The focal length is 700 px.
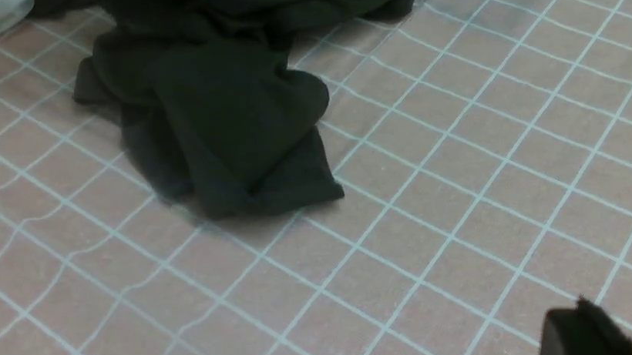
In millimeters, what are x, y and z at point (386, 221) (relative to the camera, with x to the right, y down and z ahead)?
(46, 29, 455)

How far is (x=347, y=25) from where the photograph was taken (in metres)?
0.587

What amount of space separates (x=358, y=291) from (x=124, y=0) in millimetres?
282

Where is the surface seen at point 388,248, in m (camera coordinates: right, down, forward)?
(0.046, 0.045, 0.443)

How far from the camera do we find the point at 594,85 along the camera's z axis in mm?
508

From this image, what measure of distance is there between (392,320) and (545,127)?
186 mm

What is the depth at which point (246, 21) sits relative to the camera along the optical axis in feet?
1.786

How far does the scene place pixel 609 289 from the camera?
0.403 meters

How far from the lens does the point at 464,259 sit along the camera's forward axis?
1.408 ft

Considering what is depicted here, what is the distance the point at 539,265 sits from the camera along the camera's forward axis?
0.419m

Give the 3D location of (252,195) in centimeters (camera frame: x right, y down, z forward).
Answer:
(-4.3, 1.2, 47.2)

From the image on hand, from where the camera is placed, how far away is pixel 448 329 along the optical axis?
0.402m

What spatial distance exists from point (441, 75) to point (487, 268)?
0.175m

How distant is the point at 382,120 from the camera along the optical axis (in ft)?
1.683

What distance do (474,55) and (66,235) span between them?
1.079ft

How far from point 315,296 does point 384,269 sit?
46mm

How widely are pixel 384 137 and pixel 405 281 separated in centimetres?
12.1

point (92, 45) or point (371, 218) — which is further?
point (92, 45)

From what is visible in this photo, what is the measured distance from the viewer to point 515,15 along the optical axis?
22.37 inches

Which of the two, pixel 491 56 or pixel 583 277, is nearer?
pixel 583 277
